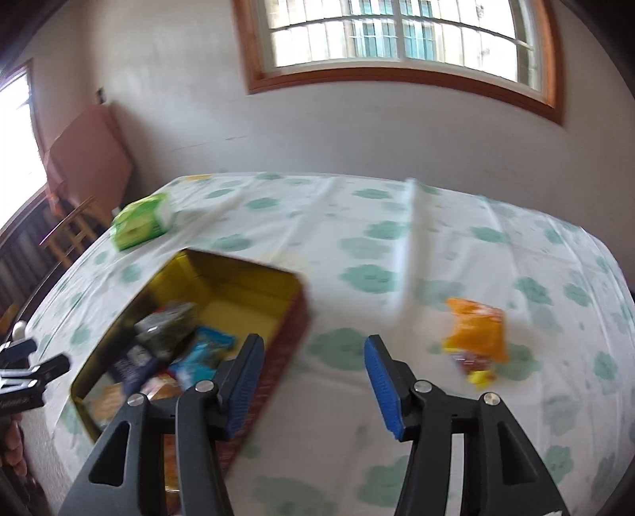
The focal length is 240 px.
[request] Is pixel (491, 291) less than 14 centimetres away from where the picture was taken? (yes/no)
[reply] no
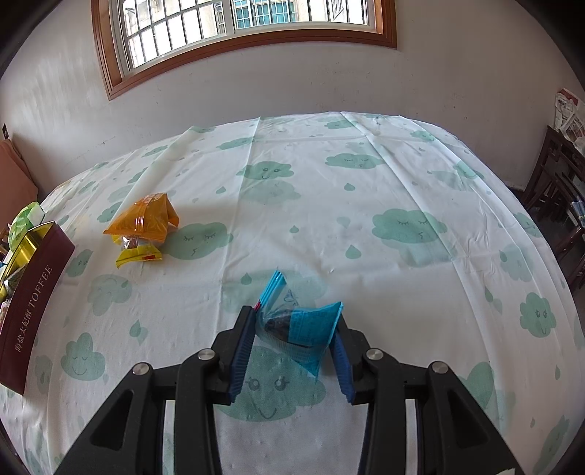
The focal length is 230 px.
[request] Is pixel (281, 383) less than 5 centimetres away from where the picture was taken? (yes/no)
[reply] no
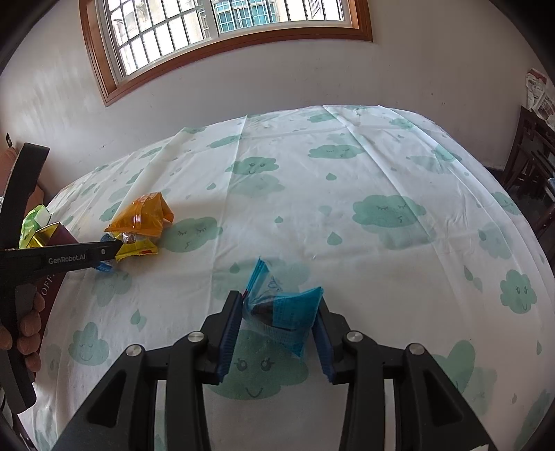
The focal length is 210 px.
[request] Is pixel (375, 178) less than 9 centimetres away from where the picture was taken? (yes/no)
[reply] no
